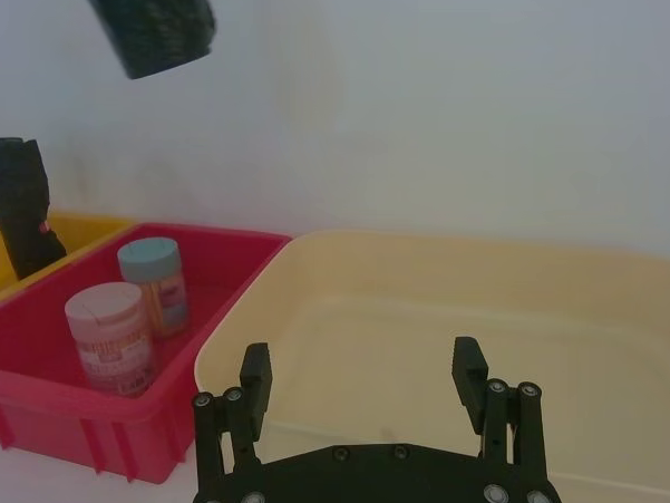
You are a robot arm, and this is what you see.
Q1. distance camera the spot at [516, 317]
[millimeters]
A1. It's about 419 millimetres away.

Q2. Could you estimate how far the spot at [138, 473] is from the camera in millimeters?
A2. Around 273 millimetres.

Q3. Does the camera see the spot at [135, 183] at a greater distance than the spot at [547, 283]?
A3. Yes.

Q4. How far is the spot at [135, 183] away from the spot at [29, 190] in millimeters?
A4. About 101 millimetres, straight-line.

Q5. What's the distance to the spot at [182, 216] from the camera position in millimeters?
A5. Its depth is about 496 millimetres.

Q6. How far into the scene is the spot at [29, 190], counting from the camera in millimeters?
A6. The spot at [29, 190] sits about 422 millimetres away.

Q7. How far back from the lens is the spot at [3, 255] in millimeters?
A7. Somewhere near 511 millimetres.

